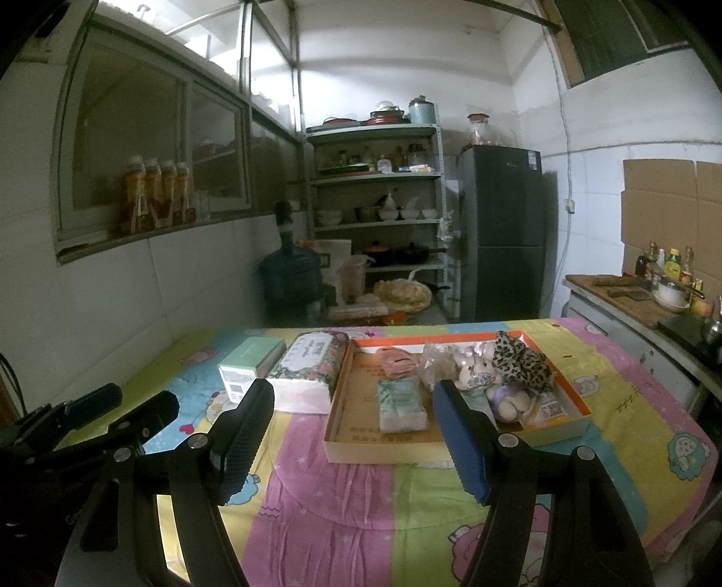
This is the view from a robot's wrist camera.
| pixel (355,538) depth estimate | 6.6 in |
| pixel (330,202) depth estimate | 88.7 in |
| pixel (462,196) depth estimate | 82.1 in |
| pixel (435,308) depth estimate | 56.7 in |
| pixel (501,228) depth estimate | 70.9 in |
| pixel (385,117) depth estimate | 72.4 in |
